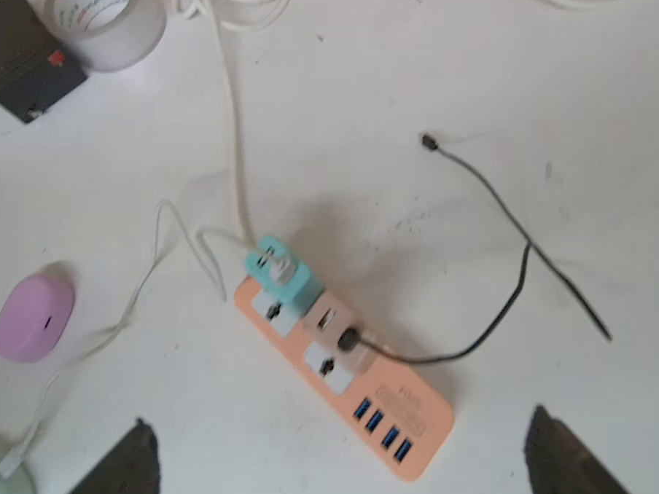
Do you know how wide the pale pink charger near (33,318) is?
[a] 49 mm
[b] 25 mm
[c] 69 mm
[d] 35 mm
[a] 49 mm
